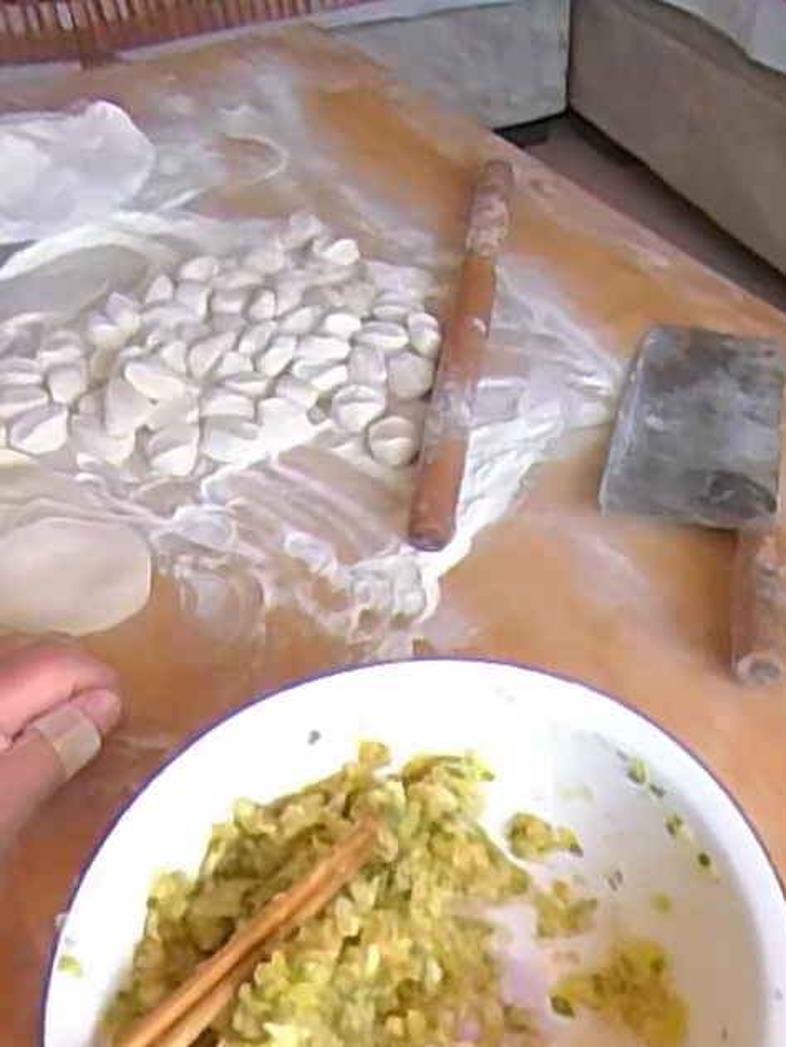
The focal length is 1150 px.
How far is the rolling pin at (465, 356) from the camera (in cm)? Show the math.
Edges: (497, 159), (425, 552)
Actual size ≈ 24.9 cm
Apparent size = √((497 - 425)² + (552 - 159)²) = 400 px
Distance = focal length × actual size / apparent size = 1150 × 24.9 / 400 = 71.6 cm
